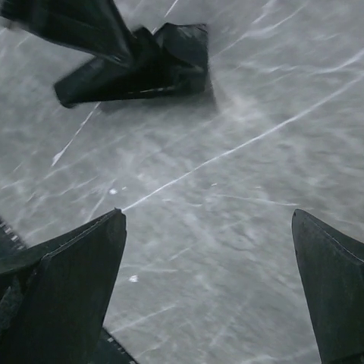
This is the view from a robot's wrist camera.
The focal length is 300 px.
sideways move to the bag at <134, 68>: left: 0.081 m
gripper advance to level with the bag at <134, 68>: 0.192 m
